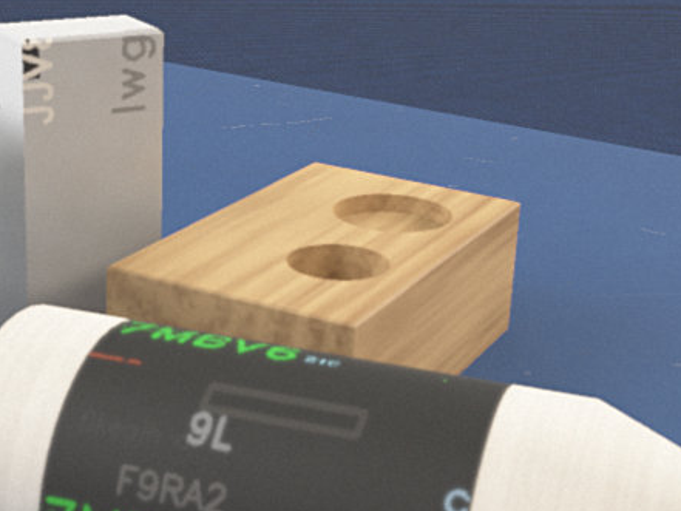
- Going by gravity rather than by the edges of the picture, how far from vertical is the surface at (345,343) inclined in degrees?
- Approx. 0°.
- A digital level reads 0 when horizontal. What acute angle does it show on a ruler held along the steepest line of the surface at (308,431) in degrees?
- Approx. 33°.
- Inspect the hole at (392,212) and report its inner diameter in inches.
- Approx. 1.0in.
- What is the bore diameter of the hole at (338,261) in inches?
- Approx. 0.8in.
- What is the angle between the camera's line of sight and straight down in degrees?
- Approx. 70°.
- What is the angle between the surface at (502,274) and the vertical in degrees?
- Approx. 0°.
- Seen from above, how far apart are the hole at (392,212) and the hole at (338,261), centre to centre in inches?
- Approx. 1.4in.
